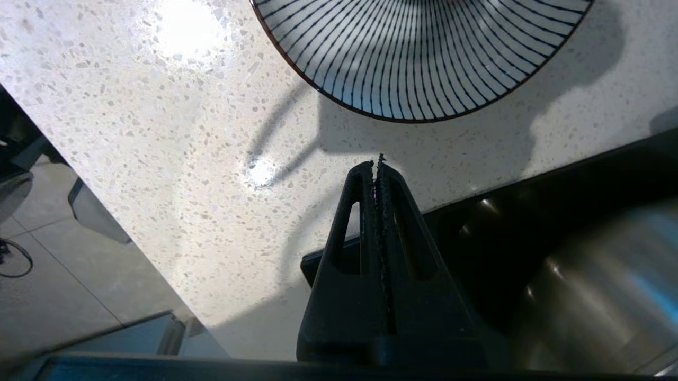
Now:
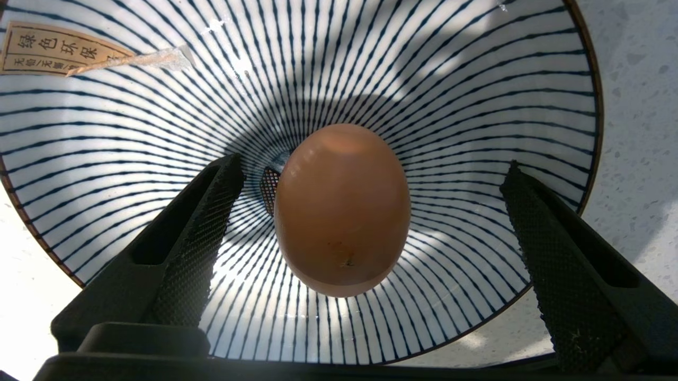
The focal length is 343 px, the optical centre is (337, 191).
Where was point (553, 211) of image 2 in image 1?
on the gripper
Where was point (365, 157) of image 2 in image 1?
out of view
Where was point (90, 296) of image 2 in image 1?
on the gripper
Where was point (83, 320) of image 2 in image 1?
on the gripper
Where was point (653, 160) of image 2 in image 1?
out of view
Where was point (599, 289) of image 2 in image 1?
on the gripper
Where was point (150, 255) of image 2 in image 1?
on the gripper
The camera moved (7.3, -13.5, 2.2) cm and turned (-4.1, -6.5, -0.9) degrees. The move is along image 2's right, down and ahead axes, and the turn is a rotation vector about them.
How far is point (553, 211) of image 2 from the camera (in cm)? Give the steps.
Same point in image 1: it moves with the camera, so can't triangulate
Estimated depth ≈ 9.6 cm
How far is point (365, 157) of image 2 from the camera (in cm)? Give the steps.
Same point in image 1: out of view, so can't triangulate
Estimated depth ≈ 9.7 cm
